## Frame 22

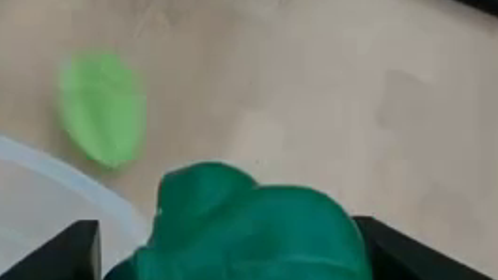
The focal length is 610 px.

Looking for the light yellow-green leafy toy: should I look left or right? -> left
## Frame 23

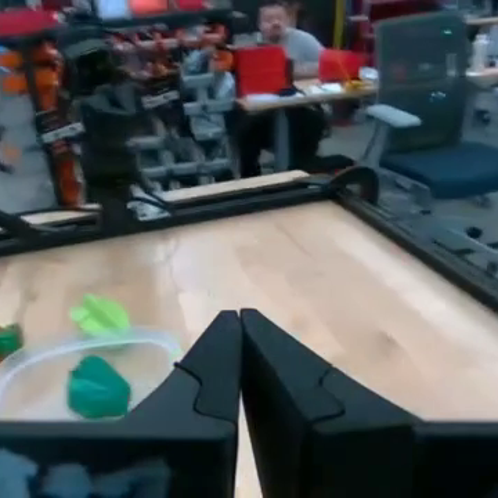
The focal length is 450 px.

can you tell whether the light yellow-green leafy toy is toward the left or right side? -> left
